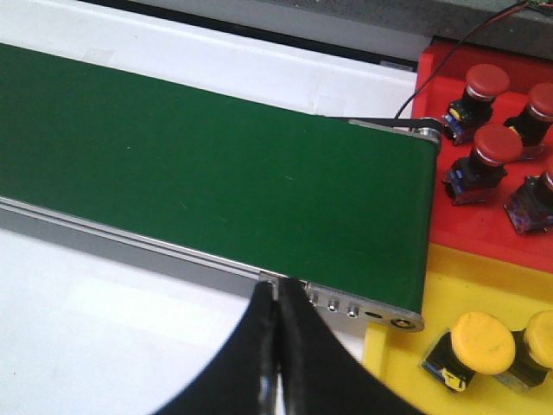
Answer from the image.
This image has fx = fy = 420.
**Question:** how far away is pixel [485, 91] from the camera in this shot
**Answer:** approximately 39 centimetres

**Question:** At what distance from the camera does pixel [227, 118] appear?
**Answer:** approximately 36 centimetres

**Question:** Compare the depth of pixel [90, 248] and pixel [329, 293]; which is closer to the camera?
**Answer:** pixel [329, 293]

**Question:** What's the depth of pixel [542, 316] in this frame?
**Answer:** approximately 28 centimetres

